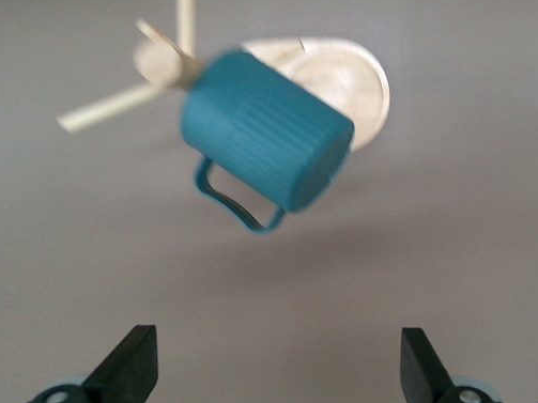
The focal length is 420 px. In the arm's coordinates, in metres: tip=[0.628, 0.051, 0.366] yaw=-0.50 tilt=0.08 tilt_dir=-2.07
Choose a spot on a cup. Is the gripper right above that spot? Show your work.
Cup: pixel (266, 132)
Where the gripper would land: (299, 179)
Error right in the picture ≈ -0.013 m
Error up in the picture ≈ 0.075 m
Picture right, in the arm's axes = (cos(yaw), sin(yaw)) = (cos(-0.50), sin(-0.50)) = (0.878, -0.479)
Picture up, in the arm's axes = (-sin(yaw), cos(yaw)) = (0.479, 0.878)
Move = error right × picture right + error up × picture up = -0.013 × (0.878, -0.479) + 0.075 × (0.479, 0.878) = (0.025, 0.072) m
Target = tip + move = (0.628, 0.051) + (0.025, 0.072) = (0.653, 0.123) m
Length of the move = √(0.025² + 0.072²) = 0.076 m
Lined up (within 0.02 m)? 0.076 ≥ 0.02, so no
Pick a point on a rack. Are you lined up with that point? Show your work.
Rack: pixel (368, 94)
Where the gripper would land: (299, 179)
Error right in the picture ≈ 0.087 m
Error up in the picture ≈ 0.104 m
Picture right, in the arm's axes = (cos(yaw), sin(yaw)) = (cos(-0.50), sin(-0.50)) = (0.878, -0.479)
Picture up, in the arm's axes = (-sin(yaw), cos(yaw)) = (0.479, 0.878)
Move = error right × picture right + error up × picture up = 0.087 × (0.878, -0.479) + 0.104 × (0.479, 0.878) = (0.126, 0.050) m
Target = tip + move = (0.628, 0.051) + (0.126, 0.050) = (0.754, 0.101) m
Length of the move = √(0.126² + 0.050²) = 0.136 m
Lined up (within 0.02 m)? 0.136 ≥ 0.02, so no
